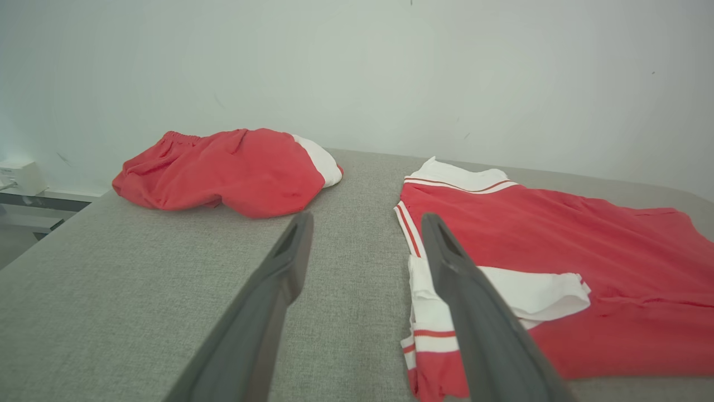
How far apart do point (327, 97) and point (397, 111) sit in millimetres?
163

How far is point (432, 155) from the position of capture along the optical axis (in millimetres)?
669

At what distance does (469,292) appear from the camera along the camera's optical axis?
74 millimetres

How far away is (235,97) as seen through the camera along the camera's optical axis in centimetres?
60.3

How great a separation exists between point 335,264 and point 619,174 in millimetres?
850

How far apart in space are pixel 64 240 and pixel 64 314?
0.333ft

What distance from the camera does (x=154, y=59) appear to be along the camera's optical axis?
563 millimetres

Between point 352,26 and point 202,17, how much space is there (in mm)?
304

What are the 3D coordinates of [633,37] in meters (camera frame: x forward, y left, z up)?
(0.526, -0.577, 0.371)

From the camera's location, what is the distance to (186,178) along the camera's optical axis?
0.954 ft

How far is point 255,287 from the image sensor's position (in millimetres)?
73

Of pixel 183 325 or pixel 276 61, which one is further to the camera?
pixel 276 61

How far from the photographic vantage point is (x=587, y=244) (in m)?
0.278

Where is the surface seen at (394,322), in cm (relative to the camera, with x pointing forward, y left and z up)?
(20.3, -2.7, -8.2)

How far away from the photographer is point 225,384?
0.173ft

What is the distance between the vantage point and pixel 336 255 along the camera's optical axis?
24.7cm

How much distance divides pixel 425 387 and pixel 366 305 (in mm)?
69

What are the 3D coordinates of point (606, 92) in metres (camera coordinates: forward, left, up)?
(0.585, -0.561, 0.275)

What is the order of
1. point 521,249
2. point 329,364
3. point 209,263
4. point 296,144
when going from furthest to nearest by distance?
1. point 296,144
2. point 521,249
3. point 209,263
4. point 329,364

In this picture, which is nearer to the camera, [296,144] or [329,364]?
[329,364]

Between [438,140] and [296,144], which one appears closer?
[296,144]

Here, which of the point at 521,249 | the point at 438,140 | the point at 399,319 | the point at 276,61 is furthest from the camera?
the point at 438,140

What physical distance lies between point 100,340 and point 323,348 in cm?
15.2
